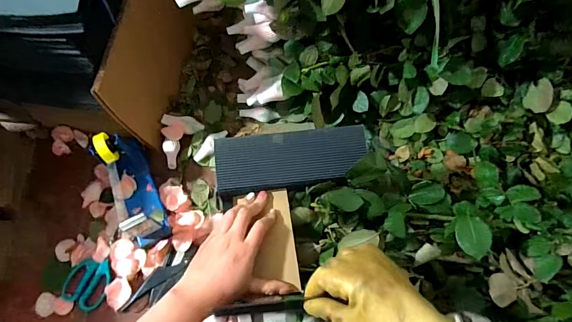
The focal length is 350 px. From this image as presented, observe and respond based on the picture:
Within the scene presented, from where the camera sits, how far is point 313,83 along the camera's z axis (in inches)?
23.47

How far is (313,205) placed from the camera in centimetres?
52.5

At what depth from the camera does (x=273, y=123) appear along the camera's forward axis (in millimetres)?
701

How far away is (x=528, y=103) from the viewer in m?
0.65

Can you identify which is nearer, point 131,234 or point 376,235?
point 376,235

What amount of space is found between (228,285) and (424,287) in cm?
25.0

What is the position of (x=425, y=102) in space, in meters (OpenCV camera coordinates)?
(0.245, -0.103, 0.623)

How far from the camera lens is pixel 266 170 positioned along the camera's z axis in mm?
509

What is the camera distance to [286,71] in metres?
0.60

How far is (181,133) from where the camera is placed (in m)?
0.70

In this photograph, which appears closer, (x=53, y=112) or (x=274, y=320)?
(x=274, y=320)

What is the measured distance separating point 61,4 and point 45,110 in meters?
0.37

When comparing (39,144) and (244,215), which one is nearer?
(244,215)

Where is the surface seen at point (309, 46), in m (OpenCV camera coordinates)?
(0.041, -0.197, 0.612)

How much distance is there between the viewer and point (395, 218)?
19.51 inches

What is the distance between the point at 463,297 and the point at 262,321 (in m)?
0.32

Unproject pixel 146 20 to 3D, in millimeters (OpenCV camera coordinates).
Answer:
(-268, -269, 682)

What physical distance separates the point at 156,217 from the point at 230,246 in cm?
24.4

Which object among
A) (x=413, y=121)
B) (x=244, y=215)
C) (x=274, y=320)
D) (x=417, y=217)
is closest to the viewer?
(x=244, y=215)

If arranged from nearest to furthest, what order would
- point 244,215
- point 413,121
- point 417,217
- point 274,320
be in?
point 244,215 < point 417,217 < point 274,320 < point 413,121

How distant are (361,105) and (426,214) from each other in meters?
0.21

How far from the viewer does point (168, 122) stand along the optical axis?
71.0cm

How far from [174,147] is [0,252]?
0.36 metres
